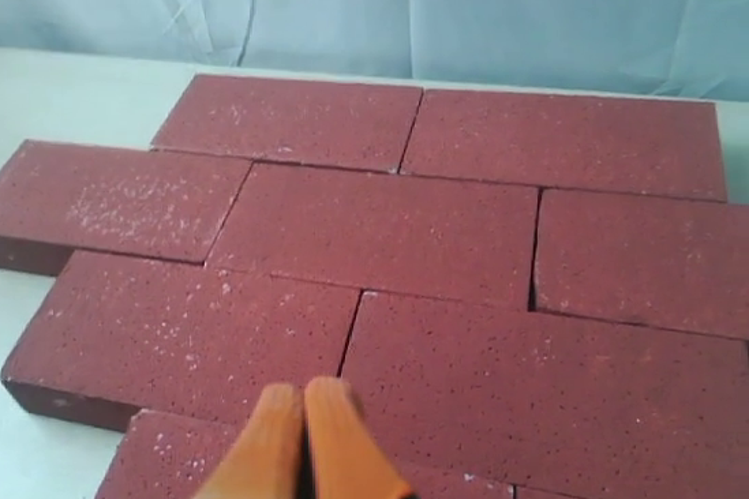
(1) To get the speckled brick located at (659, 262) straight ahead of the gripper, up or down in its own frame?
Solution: down
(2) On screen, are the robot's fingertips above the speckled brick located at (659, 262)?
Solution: no
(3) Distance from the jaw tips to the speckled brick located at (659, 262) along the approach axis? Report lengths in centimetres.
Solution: 32
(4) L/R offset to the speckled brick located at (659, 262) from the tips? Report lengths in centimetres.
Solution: right: 24
